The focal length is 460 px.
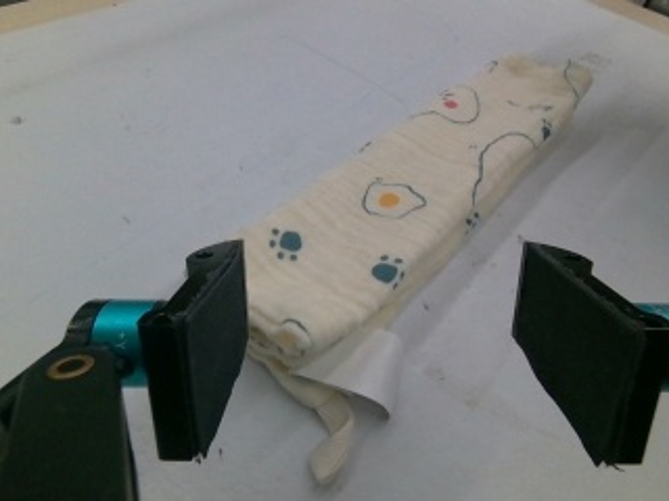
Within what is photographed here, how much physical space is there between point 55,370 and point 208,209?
16.9 centimetres

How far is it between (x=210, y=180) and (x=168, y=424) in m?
0.185

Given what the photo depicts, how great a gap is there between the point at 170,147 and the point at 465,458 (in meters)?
0.213

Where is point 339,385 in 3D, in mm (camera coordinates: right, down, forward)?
(2, 49, 165)

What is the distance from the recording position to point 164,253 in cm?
20.8

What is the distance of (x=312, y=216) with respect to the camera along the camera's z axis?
8.19 inches

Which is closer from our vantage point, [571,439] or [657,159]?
[571,439]

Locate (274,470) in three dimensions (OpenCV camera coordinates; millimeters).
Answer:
(-21, 76, 156)

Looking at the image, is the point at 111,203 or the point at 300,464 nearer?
the point at 300,464

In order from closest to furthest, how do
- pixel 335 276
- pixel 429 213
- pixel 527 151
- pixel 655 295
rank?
1. pixel 335 276
2. pixel 429 213
3. pixel 655 295
4. pixel 527 151

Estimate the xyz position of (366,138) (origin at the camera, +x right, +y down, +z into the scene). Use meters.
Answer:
(0.020, -0.069, 0.281)

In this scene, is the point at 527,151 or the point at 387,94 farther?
the point at 387,94

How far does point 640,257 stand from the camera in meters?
0.246

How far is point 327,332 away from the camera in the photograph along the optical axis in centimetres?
15.8

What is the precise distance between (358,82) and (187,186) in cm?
15.3

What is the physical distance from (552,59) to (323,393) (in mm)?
363

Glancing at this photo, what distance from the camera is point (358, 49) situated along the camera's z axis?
1.157ft

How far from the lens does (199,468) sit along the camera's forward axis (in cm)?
15.4

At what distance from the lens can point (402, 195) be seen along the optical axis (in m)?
0.219

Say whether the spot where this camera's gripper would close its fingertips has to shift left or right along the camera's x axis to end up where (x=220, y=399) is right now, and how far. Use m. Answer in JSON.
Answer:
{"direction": "left", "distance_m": 0.032}

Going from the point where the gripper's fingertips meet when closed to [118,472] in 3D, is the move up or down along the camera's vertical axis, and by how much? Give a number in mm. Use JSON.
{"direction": "down", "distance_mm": 16}

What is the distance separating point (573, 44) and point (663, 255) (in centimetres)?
25.4

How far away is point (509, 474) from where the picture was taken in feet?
0.541

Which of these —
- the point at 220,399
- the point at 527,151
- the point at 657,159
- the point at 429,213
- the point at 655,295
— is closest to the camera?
the point at 220,399

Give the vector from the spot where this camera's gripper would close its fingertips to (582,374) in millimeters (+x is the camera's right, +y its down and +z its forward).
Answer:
(33, 14, -34)

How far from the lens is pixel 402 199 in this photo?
217 millimetres

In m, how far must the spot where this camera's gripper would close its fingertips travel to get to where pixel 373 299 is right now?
0.063
